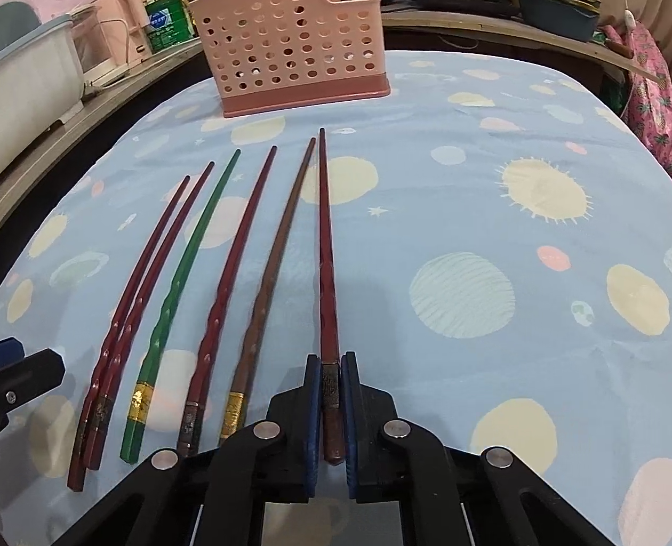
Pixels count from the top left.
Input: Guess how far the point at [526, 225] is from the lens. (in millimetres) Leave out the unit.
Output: 162
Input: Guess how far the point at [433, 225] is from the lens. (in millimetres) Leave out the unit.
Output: 171
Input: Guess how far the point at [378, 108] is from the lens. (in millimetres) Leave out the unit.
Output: 274
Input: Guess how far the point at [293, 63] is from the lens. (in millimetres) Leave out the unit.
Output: 282
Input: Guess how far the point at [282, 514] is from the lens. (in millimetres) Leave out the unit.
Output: 94
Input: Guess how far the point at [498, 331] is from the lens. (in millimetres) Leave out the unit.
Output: 127
